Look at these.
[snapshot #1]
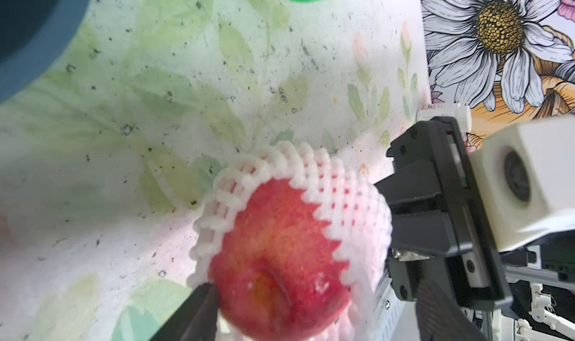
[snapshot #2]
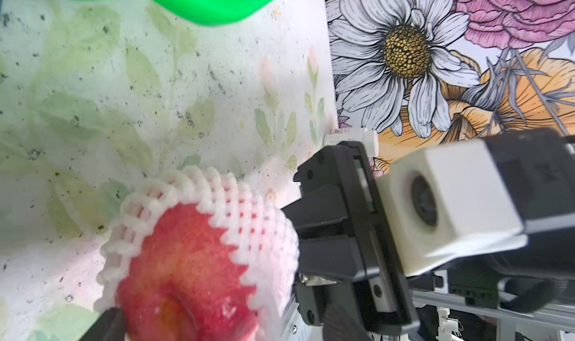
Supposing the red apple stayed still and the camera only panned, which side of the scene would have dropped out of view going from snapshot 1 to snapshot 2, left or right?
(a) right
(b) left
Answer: b
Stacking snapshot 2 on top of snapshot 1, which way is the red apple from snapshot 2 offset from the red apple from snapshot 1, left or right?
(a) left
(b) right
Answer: a
